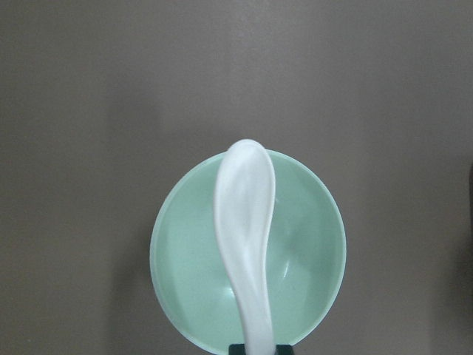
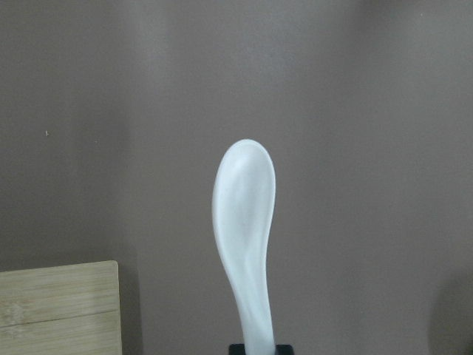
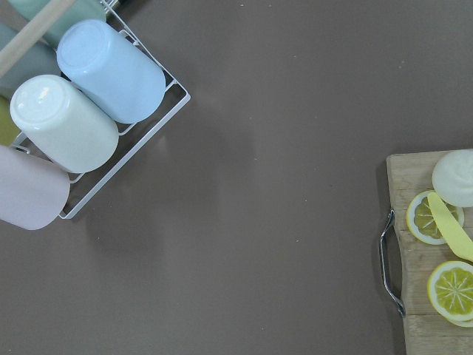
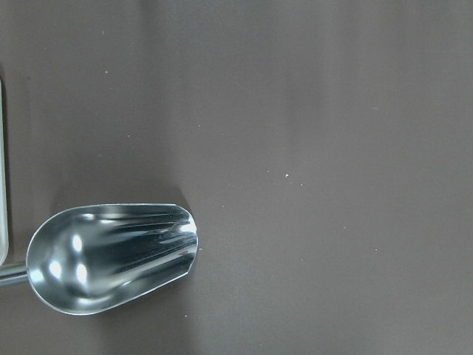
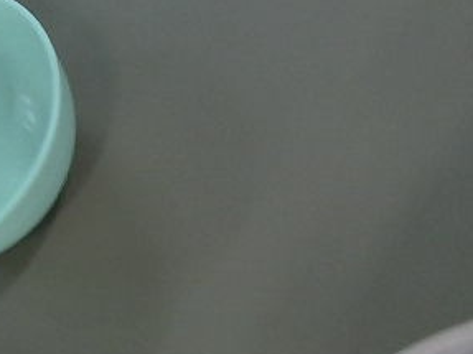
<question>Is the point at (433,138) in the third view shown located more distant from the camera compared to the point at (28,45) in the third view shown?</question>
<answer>yes</answer>
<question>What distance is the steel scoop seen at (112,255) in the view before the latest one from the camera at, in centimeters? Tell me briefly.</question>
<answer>31.4 centimeters.</answer>
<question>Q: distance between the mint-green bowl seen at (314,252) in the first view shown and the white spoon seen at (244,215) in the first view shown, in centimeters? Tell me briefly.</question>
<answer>My estimate is 9.2 centimeters.</answer>
